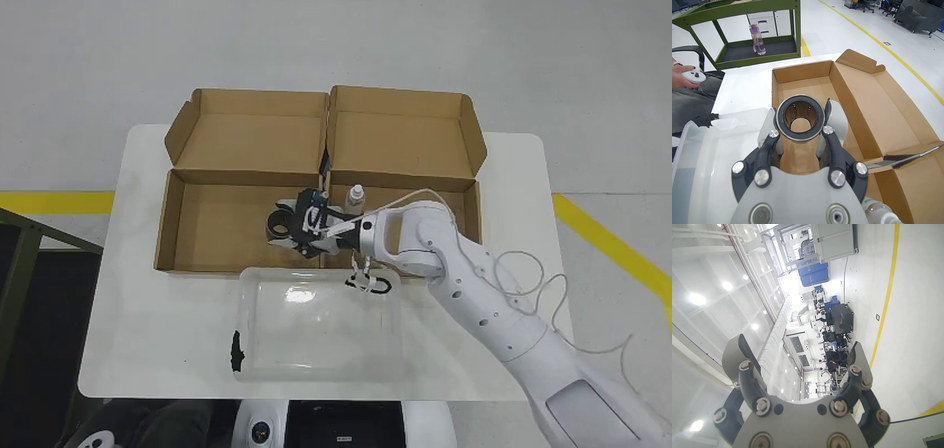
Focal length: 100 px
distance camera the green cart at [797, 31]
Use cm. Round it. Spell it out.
Sixty-four centimetres.

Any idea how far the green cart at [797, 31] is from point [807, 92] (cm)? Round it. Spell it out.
Fifty-two centimetres.

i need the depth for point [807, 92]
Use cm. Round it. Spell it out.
Thirty-six centimetres.

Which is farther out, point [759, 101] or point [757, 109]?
Point [759, 101].

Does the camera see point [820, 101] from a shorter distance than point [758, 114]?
No.

